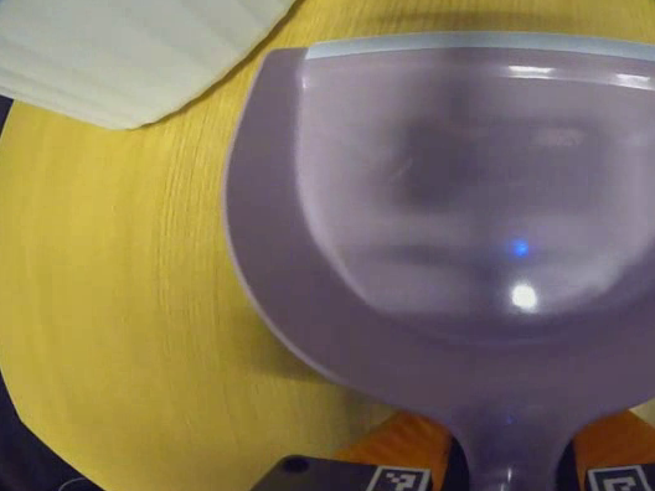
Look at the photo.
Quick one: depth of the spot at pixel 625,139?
11.9 centimeters
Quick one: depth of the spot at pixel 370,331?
14.4 centimeters
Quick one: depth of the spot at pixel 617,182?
12.1 centimeters
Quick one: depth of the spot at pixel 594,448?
7.3 centimeters
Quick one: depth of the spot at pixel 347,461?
8.7 centimeters
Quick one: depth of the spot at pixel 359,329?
14.3 centimeters
